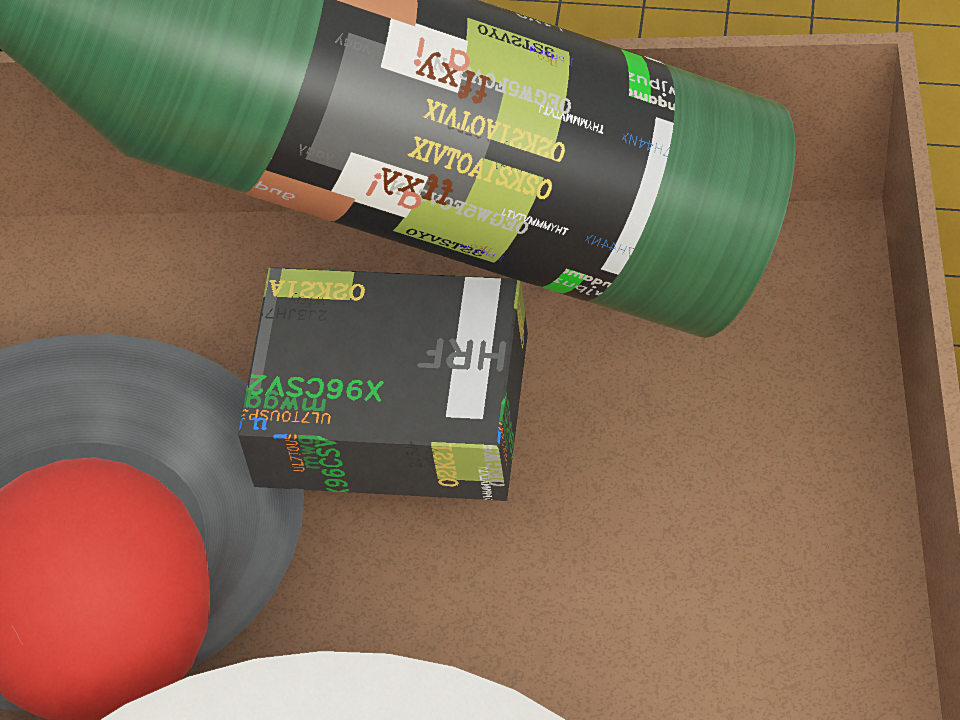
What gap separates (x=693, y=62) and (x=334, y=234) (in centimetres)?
13.8

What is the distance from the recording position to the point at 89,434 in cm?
92.2

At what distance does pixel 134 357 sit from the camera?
92.5cm

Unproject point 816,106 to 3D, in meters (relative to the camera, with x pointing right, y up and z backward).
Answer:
(0.111, 0.083, -0.951)

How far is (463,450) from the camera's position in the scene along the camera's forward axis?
0.854 m

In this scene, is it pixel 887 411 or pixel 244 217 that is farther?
pixel 244 217

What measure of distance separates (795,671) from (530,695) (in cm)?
7.9

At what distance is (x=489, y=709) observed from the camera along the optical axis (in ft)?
2.468

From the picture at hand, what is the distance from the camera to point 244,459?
0.902 metres

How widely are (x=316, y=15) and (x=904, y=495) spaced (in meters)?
0.241

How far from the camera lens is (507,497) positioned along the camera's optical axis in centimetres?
87.8

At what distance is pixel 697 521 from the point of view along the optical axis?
35.31 inches

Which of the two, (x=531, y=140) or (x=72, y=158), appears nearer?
(x=531, y=140)

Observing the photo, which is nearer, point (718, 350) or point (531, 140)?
point (531, 140)

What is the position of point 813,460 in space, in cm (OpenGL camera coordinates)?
(10.5, -3.2, -91.1)

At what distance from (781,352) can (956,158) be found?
0.365 feet

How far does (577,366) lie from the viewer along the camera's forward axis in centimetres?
94.0
